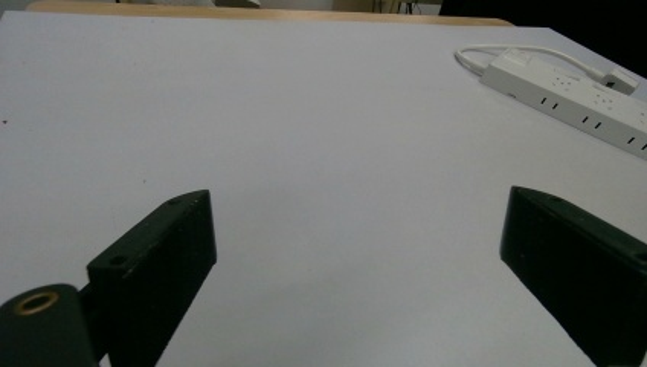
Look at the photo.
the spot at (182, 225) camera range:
7.8 centimetres
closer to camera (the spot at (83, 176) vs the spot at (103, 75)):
The spot at (83, 176)
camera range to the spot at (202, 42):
33.3 centimetres
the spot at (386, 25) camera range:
46.8 centimetres
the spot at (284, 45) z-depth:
36.2 centimetres
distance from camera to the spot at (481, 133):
30.6 centimetres
